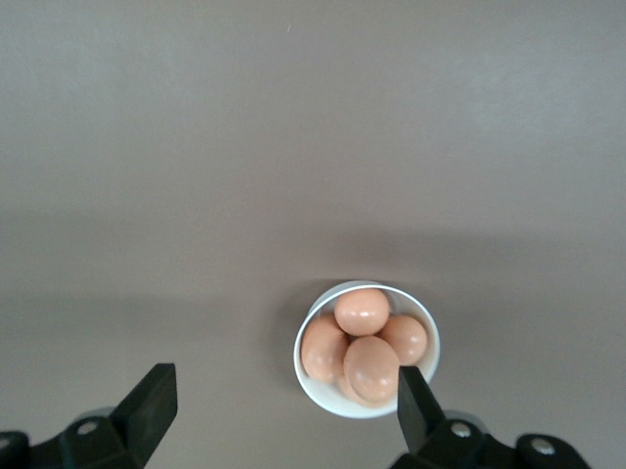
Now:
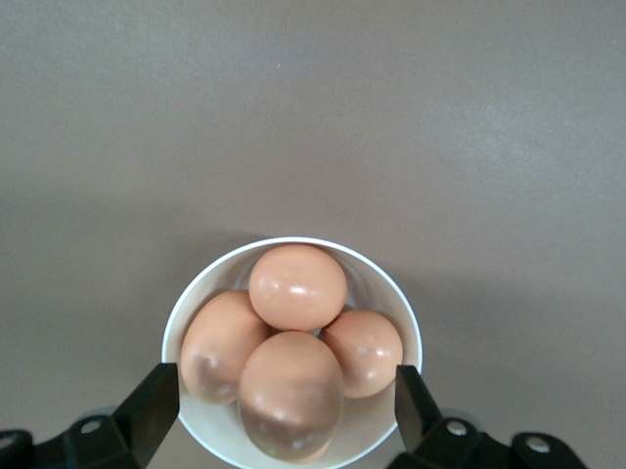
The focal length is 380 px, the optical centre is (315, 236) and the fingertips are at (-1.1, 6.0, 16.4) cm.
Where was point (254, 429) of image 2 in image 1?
[360, 389]
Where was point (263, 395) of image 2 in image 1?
[360, 373]
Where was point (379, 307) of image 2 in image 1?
[408, 312]
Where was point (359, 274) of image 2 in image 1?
[394, 295]
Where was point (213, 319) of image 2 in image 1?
[318, 337]
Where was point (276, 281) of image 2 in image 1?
[352, 311]
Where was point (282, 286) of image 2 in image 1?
[355, 313]
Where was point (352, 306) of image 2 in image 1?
[394, 313]
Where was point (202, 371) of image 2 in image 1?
[319, 366]
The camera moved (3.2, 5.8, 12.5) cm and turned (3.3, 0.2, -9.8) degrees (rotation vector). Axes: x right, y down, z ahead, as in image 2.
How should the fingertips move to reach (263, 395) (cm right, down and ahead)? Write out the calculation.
Same point in image 1: (360, 373)
Lens distortion: small
Without the rotation = (360, 373) rotated by (-3.3, -0.2, 9.8) degrees = (333, 404)
Disparity in x = 333 - 263 = 70 px
Pixels from centre = 333 - 315 = 18 px
Depth = (focal length * move right - pixels from centre * move ahead) / disparity = (380 * 3.2 - 18 * 12.5) / 70 = (1216 - 225) / 70 = 991 / 70 = 14.2 cm
Right of the camera = (x - centre x) * depth / focal length = (263 - 315) * 14.2 / 380 = -1.9 cm
Down from the camera = (y - centre y) * depth / focal length = (395 - 236) * 14.2 / 380 = 5.9 cm
Offset = (right, down, depth) - fingertips = (-1.9, 5.9, 14.2) - (-1.1, 6.0, 16.4) = (-0.8, -0.1, -2.2) cm
If I closed now, would that point be between the fingertips? yes
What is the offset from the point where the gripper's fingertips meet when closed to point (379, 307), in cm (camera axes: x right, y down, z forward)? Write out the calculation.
Same point in image 1: (408, 312)
Lens distortion: small
Without the rotation = (408, 312) rotated by (-3.3, -0.2, 9.8) degrees = (392, 350)
Disparity in y = 350 - 307 = 43 px
Pixels from centre = 350 - 236 = 114 px
Depth = (focal length * move down - pixels from centre * move ahead) / disparity = (380 * 5.8 - 114 * 12.5) / 43 = (2204 - 1425) / 43 = 779 / 43 = 18.1 cm
Right of the camera = (x - centre x) * depth / focal length = (379 - 315) * 18.1 / 380 = 3.0 cm
Down from the camera = (y - centre y) * depth / focal length = (307 - 236) * 18.1 / 380 = 3.4 cm
Offset = (right, down, depth) - fingertips = (3.0, 3.4, 18.1) - (-1.1, 6.0, 16.4) = (4.1, -2.6, 1.7) cm
If I closed now, would that point be between the fingertips? no
